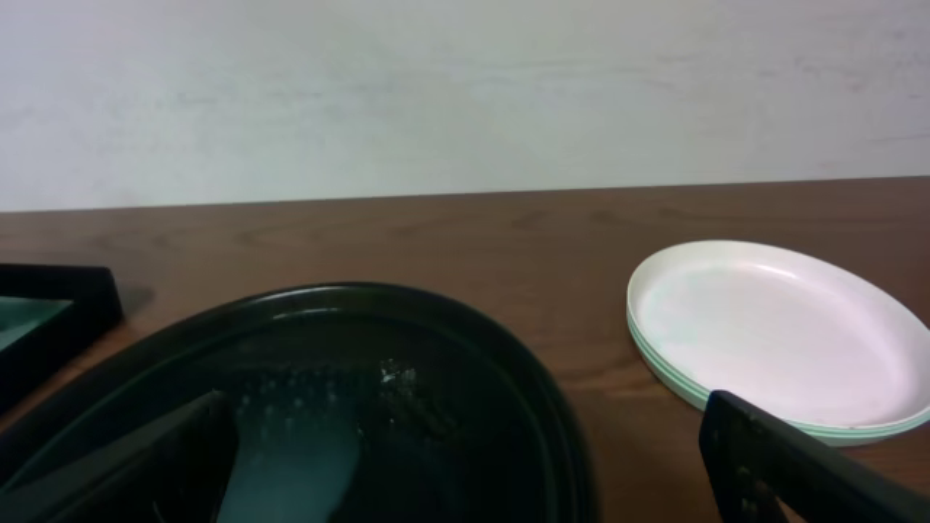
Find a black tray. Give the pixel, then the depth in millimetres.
(x=435, y=362), 346 millimeters
